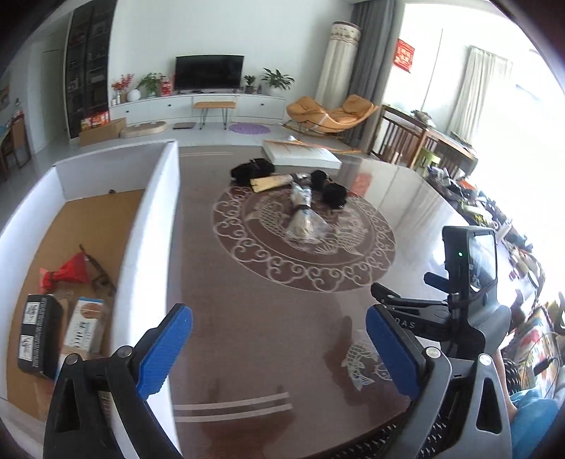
Looking at this photo, is pixel x=188, y=132 or pixel x=303, y=89 farther from where the picture was taken? Tell me briefly.
=> The more distant is pixel x=303, y=89.
Looking at this photo, is pixel x=185, y=194 or pixel x=218, y=383 farther from where the picture was taken? Tell me briefly.
=> The more distant is pixel x=185, y=194.
Looking at this photo, is pixel x=400, y=97 or pixel x=202, y=196 farther from where the picture was taken? Tell me briefly.
=> The more distant is pixel x=400, y=97.
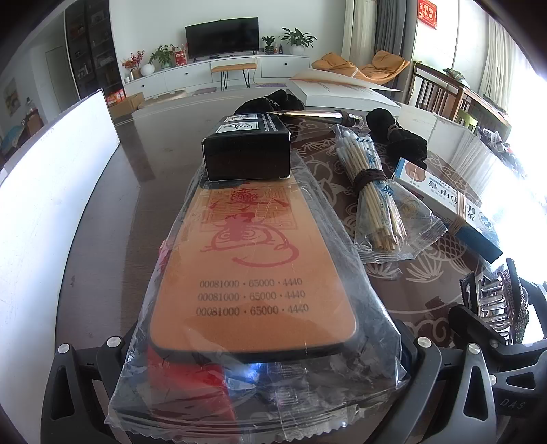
Looking at this photo, is pixel x=99, y=256 or pixel x=261, y=61 farther from where the picture was taken? Tell me briefly.
=> The more distant is pixel x=261, y=61.
Looking at this photo, is pixel x=234, y=218 or pixel x=109, y=217 farther from where the picture was taken? Tell me briefly.
=> The more distant is pixel x=109, y=217.
Looking at this photo, is pixel x=398, y=148 or pixel x=315, y=207 farther from where the picture was taken? Tell me briefly.
=> The more distant is pixel x=398, y=148.
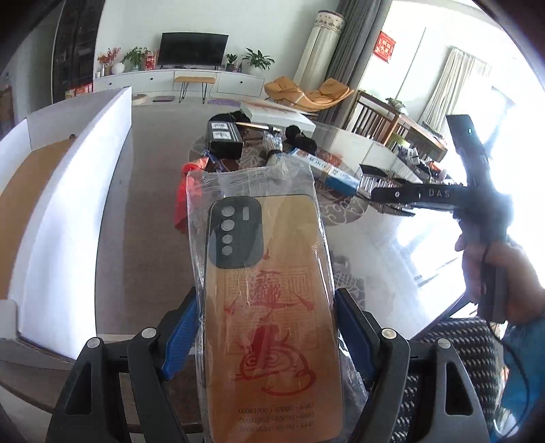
Looking at this photo, is pixel x=272, y=82 or pixel x=269, y=359 farther from where the picture was taken? Tell me briefly.
=> The more distant is pixel x=272, y=82.
Looking at this photo, is pixel x=123, y=124 or pixel x=364, y=360 farther from where the picture was taken? Tell me briefly.
=> The more distant is pixel x=123, y=124.
Looking at this photo, is pixel x=191, y=368 or pixel x=371, y=153 farther from where the picture was taken? Tell me briefly.
=> The more distant is pixel x=371, y=153.
